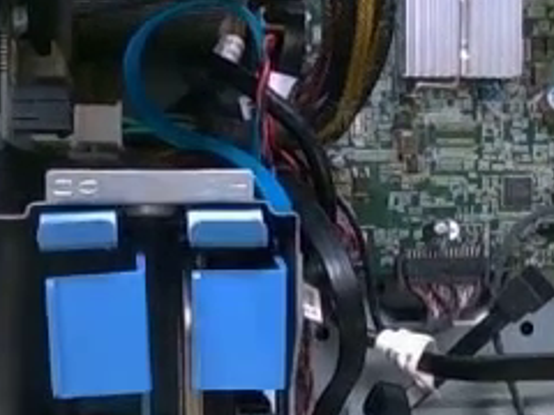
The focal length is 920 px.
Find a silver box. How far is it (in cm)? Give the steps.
Pixel: (462, 1)
Endpoints: (405, 19), (522, 19)
Size in the image = 522 − 405 = 117 px
Actual size ≈ 4.4 cm
Distance from the camera = focal length × actual size / size in the image = 920 × 4.4 / 117 = 34.6 cm
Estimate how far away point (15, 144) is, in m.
0.212
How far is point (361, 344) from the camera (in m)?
0.233
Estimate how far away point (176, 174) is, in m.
0.194
